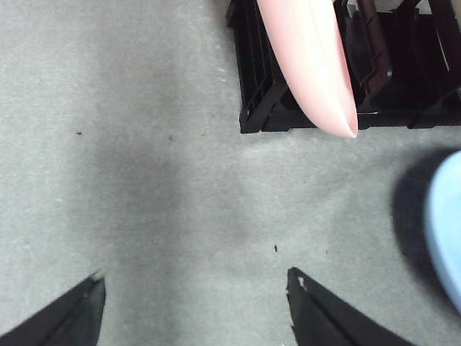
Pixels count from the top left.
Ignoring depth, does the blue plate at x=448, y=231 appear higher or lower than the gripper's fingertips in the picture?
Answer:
higher
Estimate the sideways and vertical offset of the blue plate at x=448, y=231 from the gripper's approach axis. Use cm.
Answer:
right 21, down 8
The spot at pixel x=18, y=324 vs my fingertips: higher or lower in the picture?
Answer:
lower
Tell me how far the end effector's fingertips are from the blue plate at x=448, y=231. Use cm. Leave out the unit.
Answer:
30
